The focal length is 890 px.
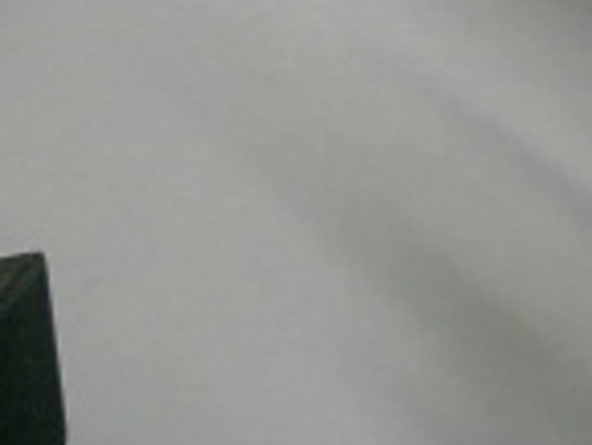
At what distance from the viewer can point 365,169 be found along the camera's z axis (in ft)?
0.636

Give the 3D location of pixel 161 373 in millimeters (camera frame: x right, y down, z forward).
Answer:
(-28, 31, 183)

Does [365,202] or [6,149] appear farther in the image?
[6,149]

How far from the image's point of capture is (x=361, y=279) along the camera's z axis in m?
0.180

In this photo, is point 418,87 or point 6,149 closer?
point 418,87

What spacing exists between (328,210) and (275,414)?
4.6 cm

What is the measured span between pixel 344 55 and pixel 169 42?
0.157ft

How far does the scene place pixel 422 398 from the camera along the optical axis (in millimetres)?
163

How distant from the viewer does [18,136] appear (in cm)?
23.1

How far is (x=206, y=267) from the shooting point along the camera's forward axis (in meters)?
0.193

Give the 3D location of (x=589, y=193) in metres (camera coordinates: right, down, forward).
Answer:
(0.058, -0.005, 0.175)

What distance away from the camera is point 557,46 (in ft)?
0.643

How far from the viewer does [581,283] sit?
0.165 meters

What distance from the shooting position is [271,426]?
16.9 cm

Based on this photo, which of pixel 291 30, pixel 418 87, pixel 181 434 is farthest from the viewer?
pixel 291 30

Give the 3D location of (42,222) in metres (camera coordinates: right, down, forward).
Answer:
(-0.060, 0.000, 0.214)

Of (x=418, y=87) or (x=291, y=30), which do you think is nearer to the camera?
(x=418, y=87)

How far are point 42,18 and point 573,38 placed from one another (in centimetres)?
14.2

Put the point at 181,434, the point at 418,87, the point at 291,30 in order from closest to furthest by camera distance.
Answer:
the point at 181,434, the point at 418,87, the point at 291,30

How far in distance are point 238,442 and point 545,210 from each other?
7.6cm

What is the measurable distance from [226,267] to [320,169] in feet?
0.098

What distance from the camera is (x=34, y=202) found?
0.714ft

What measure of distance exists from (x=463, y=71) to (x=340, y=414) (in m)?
0.083
